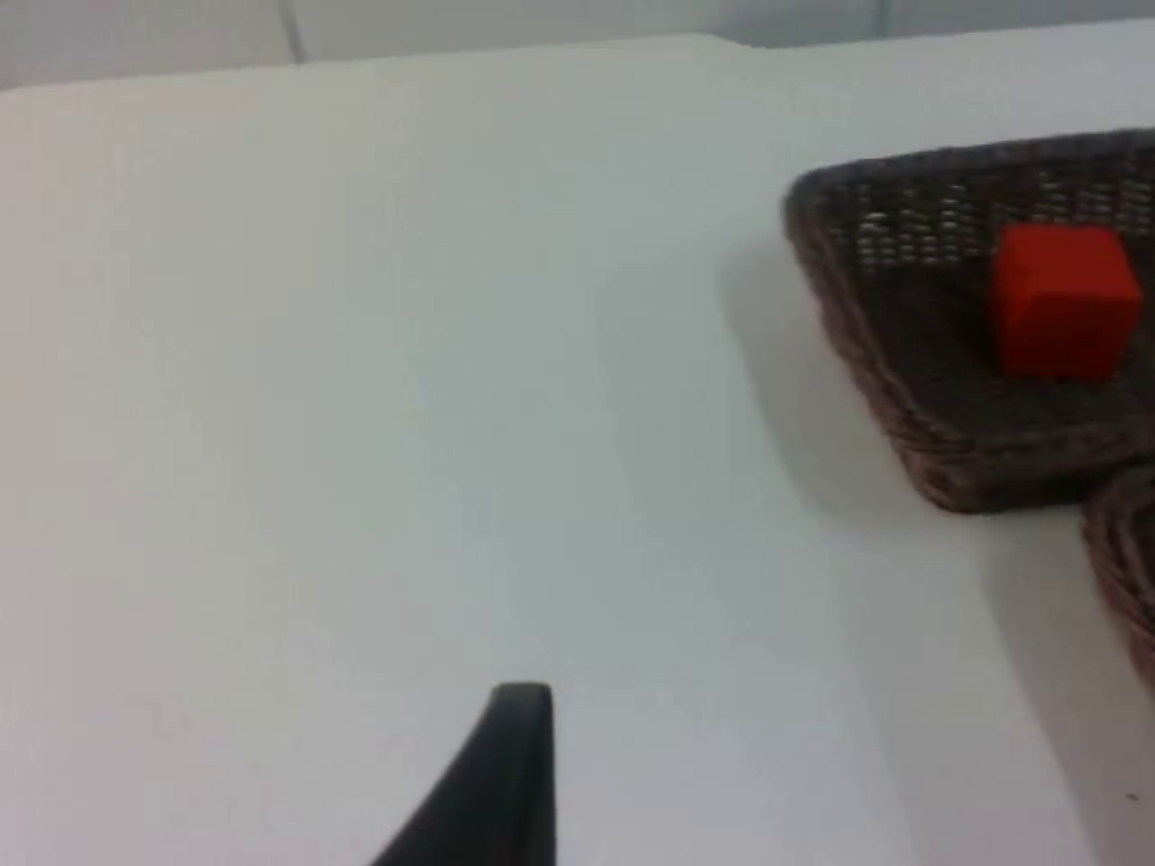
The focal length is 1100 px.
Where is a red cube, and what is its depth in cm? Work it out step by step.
Location: (1069, 298)
Endpoints: (1063, 376), (1071, 228)
Size in the image = sqrt((1071 - 1063)**2 + (376 - 228)**2) = 148 px
Physical size ~ 6.7 cm
Distance = focal length * physical size / size in the image = 1100 * 6.7 / 148 = 49.8 cm
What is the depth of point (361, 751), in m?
0.420
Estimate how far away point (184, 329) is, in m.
0.573
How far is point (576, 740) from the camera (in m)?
0.422
